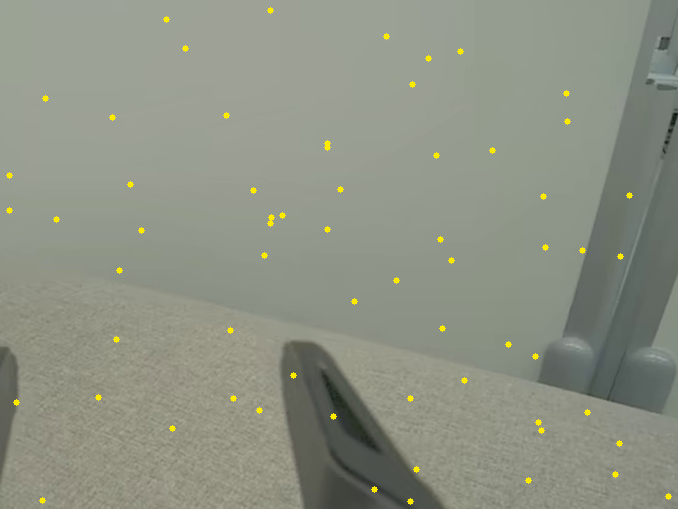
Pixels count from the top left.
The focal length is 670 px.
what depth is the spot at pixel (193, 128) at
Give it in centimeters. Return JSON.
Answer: {"answer_cm": 65.4}
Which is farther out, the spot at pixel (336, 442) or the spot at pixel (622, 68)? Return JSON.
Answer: {"answer": "spot at pixel (622, 68)"}
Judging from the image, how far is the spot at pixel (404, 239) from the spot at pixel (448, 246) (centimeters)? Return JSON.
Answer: {"answer_cm": 3.7}
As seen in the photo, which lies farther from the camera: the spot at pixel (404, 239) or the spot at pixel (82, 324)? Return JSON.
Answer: {"answer": "spot at pixel (404, 239)"}
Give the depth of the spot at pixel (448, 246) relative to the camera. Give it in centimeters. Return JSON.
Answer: {"answer_cm": 65.2}
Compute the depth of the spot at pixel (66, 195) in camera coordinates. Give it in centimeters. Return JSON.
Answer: {"answer_cm": 71.3}
